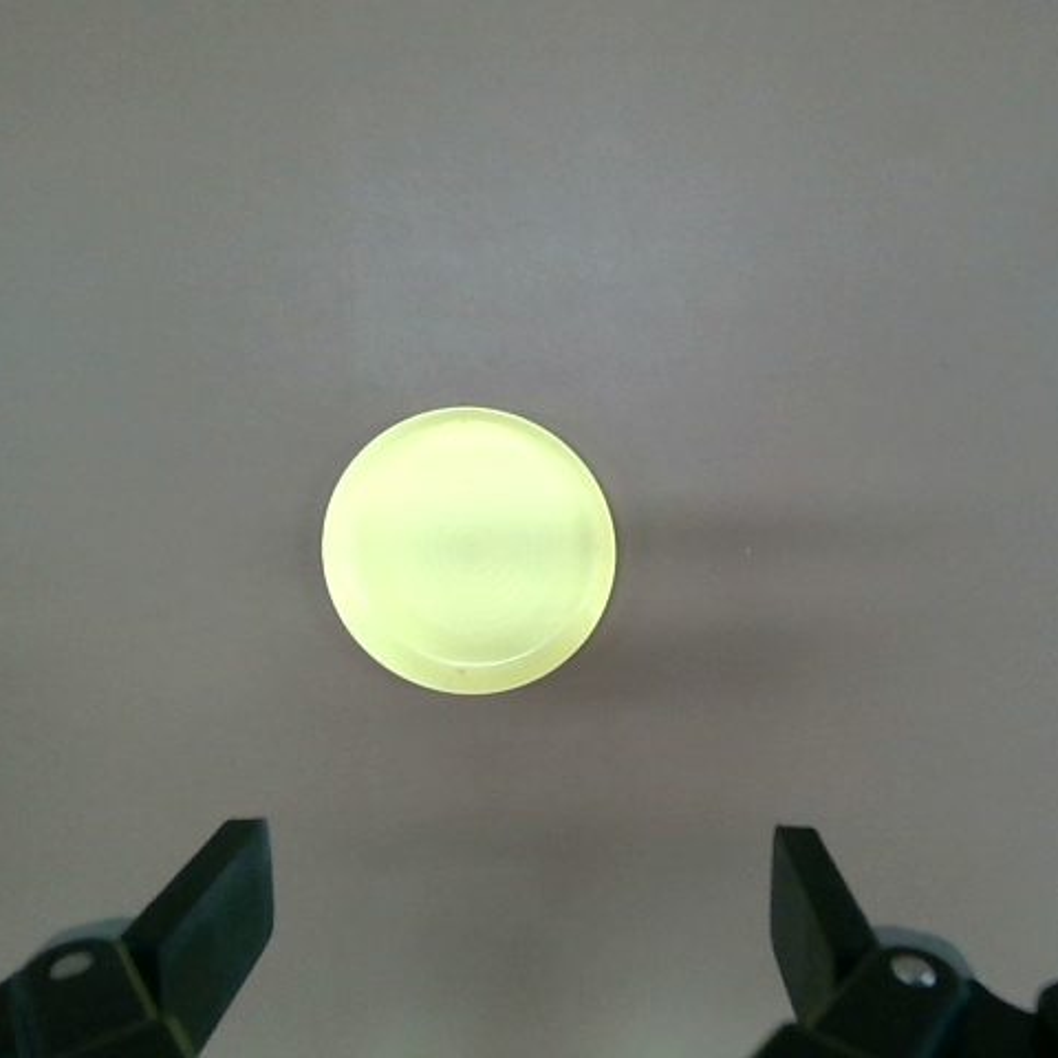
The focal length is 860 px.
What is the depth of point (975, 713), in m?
0.58
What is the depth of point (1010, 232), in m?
0.53
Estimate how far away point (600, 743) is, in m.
0.58
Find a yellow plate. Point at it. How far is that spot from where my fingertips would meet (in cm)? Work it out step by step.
Where the fingertips would meet: at (529, 843), depth ≈ 16.4 cm
Yellow plate: at (470, 527), depth ≈ 55.5 cm
Forward = object depth - fingertip depth = 55.5 - 16.4 = 39.1 cm
Right of the fingertips ≈ -6.4 cm
Down from the fingertips ≈ -6.3 cm
Distance = √(forward² + right² + down²) = √(39.1² + (-6.4)² + (-6.3)²) = 40.1 cm
